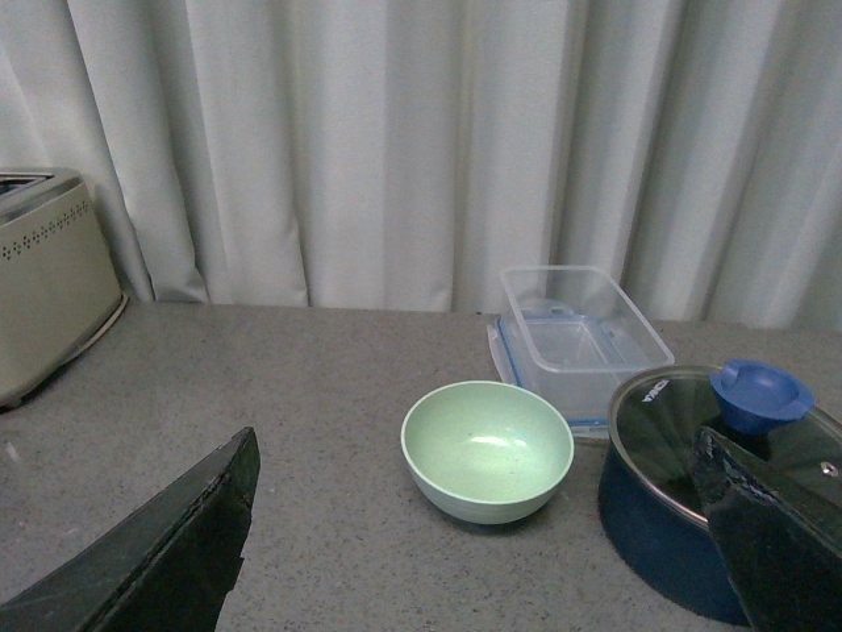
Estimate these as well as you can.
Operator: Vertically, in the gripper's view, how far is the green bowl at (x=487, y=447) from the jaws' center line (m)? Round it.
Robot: 0.26 down
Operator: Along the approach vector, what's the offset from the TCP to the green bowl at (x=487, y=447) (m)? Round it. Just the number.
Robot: 0.28
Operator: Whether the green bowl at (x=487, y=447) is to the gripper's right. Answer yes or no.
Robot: yes
